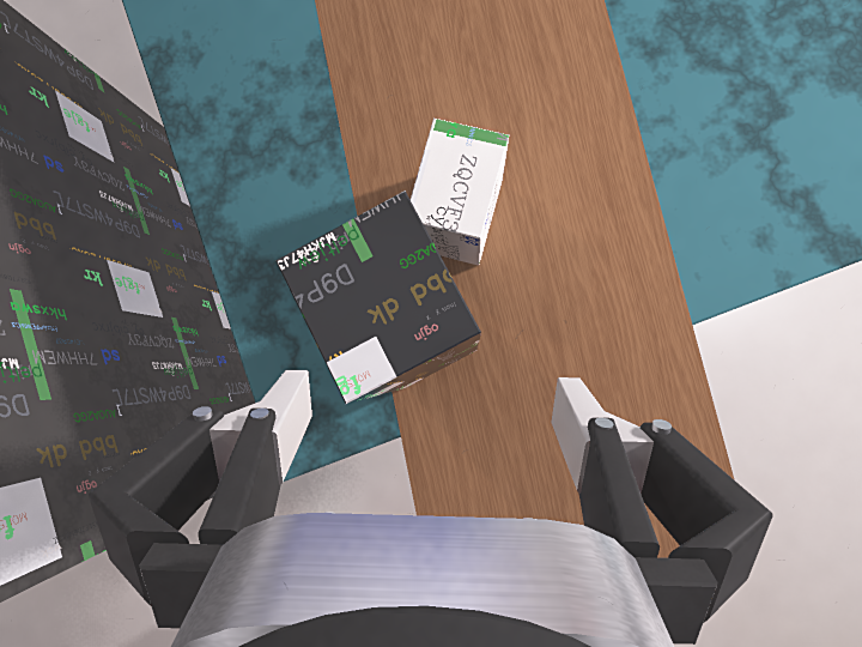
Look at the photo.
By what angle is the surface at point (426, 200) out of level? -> Roughly 0°.
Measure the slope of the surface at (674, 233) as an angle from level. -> Roughly 0°.
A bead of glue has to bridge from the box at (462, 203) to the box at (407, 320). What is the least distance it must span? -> Roughly 2 cm.
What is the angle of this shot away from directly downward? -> Roughly 7°.
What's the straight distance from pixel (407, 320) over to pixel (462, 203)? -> Roughly 15 cm.
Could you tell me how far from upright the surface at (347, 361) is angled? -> Roughly 90°.
